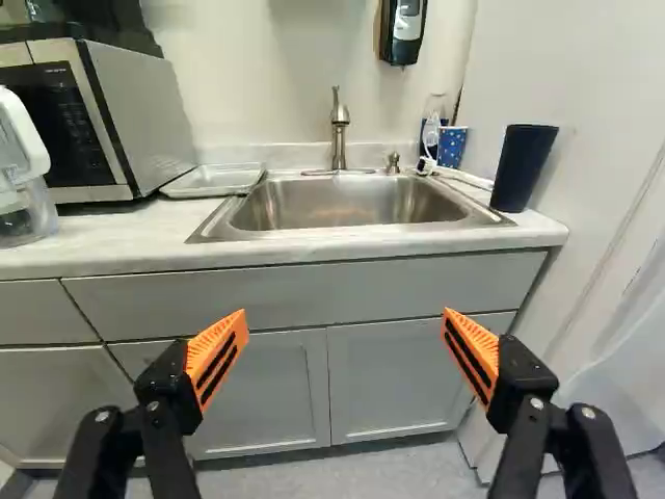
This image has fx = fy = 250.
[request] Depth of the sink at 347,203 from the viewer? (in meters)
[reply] Approx. 0.872 meters
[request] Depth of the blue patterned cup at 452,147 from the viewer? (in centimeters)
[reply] Approx. 79.6 centimeters
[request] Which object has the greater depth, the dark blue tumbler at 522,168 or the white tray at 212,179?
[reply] The white tray
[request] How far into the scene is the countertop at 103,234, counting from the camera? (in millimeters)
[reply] Approx. 467 millimeters
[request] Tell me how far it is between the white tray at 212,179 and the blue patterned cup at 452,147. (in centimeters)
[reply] Approx. 77.1 centimeters
